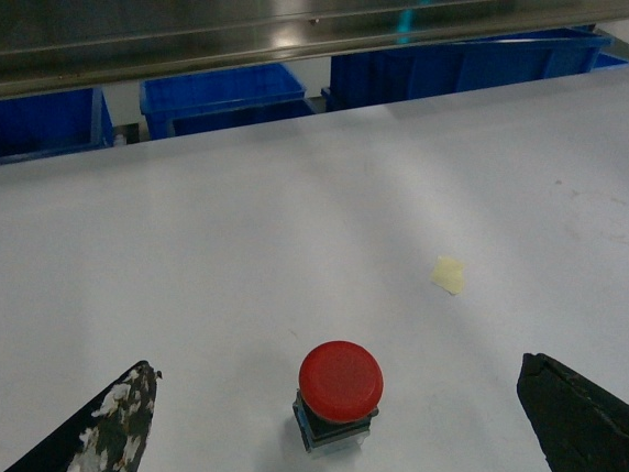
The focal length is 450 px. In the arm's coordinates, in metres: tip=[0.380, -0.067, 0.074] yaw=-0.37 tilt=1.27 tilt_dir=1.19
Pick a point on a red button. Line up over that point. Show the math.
Red button: pixel (340, 388)
Spot straight below the gripper: below the picture
Offset right in the picture ≈ 0.009 m
Offset up in the picture ≈ 0.042 m
Picture right, in the arm's axes = (cos(yaw), sin(yaw)) = (cos(-0.37), sin(-0.37)) = (0.932, -0.362)
Picture up, in the arm's axes = (-sin(yaw), cos(yaw)) = (0.362, 0.932)
Move = offset right × picture right + offset up × picture up = 0.009 × (0.932, -0.362) + 0.042 × (0.362, 0.932) = (0.024, 0.036) m
Target = tip + move = (0.380, -0.067) + (0.024, 0.036) = (0.404, -0.031) m
Distance to move = √(0.024² + 0.036²) = 0.043 m
Lined up before the move (within 0.02 m)? 0.043 ≥ 0.02, so no
